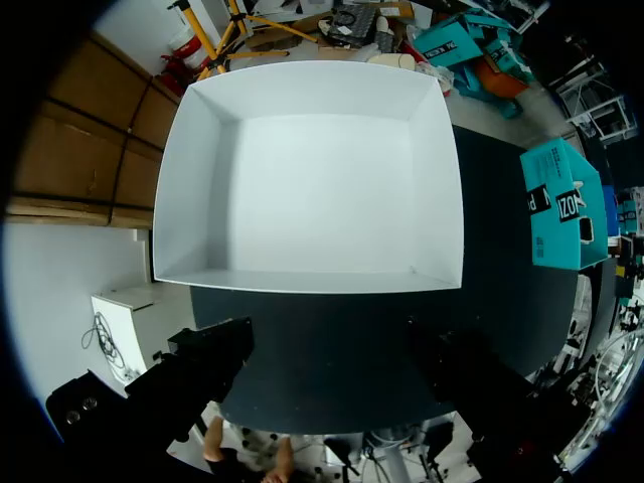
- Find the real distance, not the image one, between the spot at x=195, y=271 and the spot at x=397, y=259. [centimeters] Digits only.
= 33.9
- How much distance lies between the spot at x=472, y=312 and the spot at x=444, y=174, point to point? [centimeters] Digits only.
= 29.1
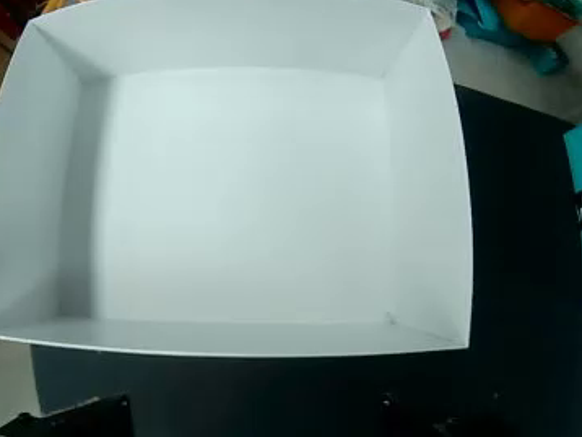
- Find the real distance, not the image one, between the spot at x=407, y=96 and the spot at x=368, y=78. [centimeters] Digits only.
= 8.3
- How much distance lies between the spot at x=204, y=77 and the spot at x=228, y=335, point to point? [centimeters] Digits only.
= 29.0
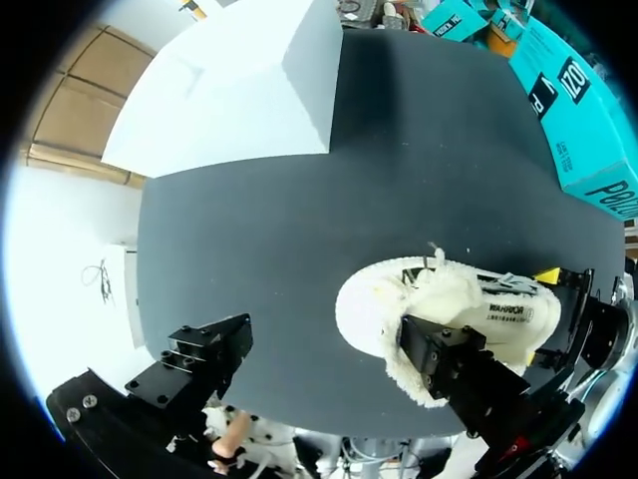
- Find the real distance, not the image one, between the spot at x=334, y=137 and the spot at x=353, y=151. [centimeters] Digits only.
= 3.1
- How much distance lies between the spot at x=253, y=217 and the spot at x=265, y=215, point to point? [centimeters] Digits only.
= 1.7
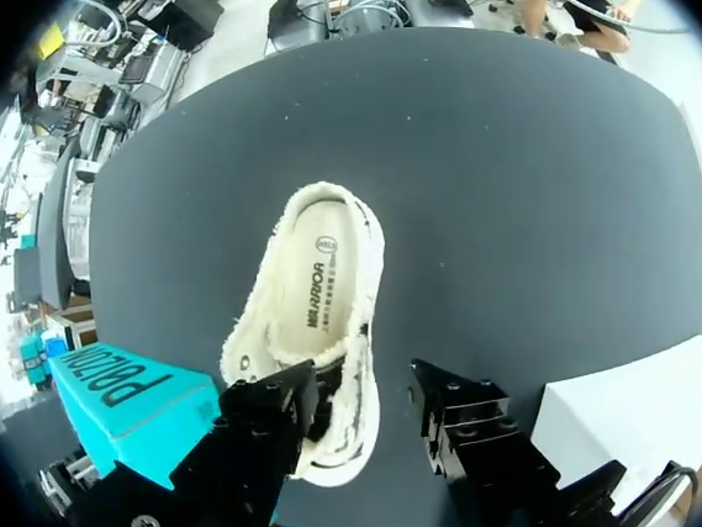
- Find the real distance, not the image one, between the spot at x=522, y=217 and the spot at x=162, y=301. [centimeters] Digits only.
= 40.8
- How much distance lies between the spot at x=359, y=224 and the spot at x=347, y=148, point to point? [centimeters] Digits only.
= 9.0
